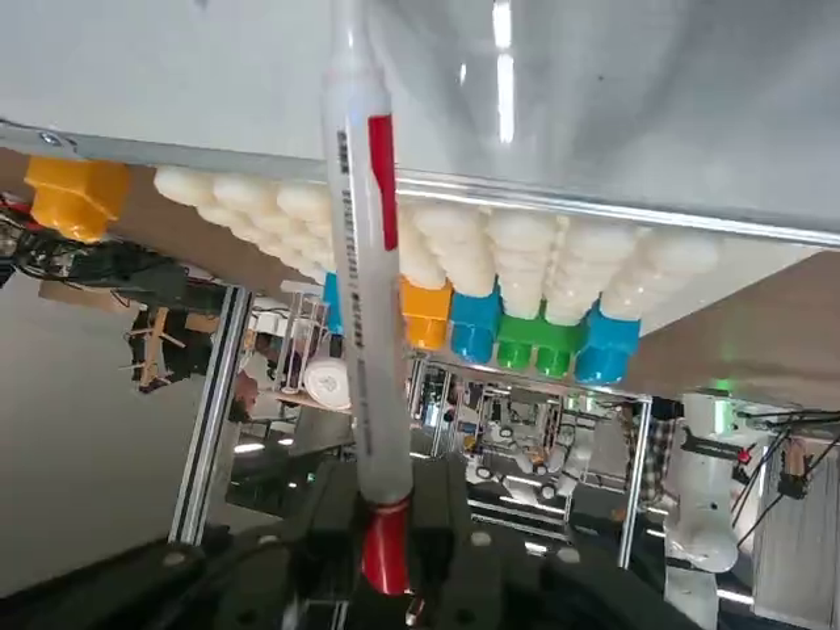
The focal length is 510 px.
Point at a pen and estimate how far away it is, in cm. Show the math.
Pixel: (364, 316)
Opposite edges: (341, 299), (398, 295)
Size in pixels = sqrt((398 - 341)^2 + (299 - 295)^2) = 57 px
True size ≈ 1.2 cm
Distance = focal length * true size / size in pixels = 510 * 1.2 / 57 = 10.7 cm
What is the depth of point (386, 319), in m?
0.105
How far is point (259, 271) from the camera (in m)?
0.701
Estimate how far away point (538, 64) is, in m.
0.117
